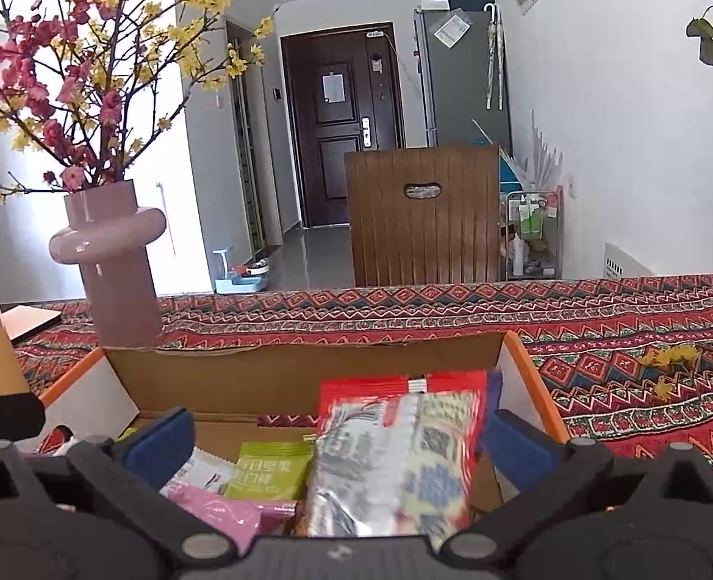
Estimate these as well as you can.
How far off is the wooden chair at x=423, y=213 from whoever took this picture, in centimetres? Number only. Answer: 111.7
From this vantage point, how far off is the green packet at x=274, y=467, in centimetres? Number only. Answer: 26.0
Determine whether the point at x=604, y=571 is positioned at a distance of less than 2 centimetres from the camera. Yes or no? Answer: no
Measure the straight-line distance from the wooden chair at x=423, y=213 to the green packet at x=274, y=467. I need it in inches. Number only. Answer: 36.7
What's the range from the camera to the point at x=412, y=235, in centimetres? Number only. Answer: 113.7
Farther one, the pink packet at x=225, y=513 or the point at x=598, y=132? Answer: point at x=598, y=132
